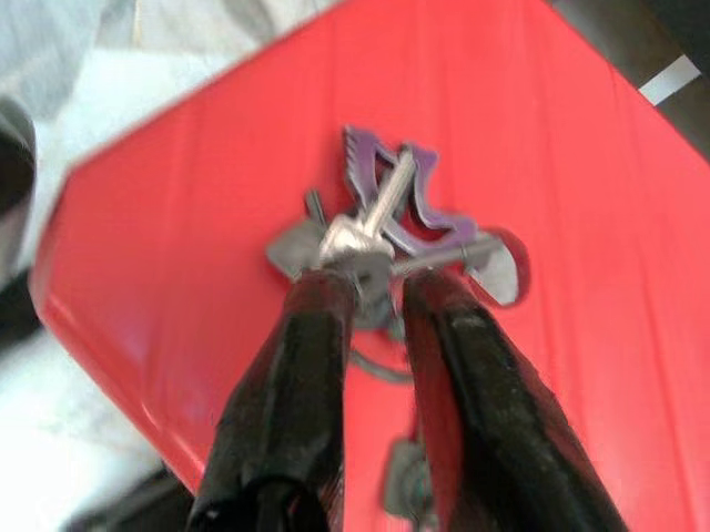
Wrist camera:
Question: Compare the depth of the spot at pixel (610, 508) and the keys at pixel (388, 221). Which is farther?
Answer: keys at pixel (388, 221)

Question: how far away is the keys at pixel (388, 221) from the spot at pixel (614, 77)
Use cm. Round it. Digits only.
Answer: 16

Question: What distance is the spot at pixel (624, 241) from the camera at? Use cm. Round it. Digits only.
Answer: 19

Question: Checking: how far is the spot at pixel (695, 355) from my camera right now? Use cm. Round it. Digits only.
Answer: 19

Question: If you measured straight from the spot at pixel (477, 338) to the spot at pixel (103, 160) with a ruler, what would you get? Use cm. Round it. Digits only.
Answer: 15

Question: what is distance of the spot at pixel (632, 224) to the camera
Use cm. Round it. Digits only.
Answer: 20

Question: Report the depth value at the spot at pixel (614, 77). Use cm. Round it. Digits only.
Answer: 22

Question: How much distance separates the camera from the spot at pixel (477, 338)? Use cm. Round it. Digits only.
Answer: 7

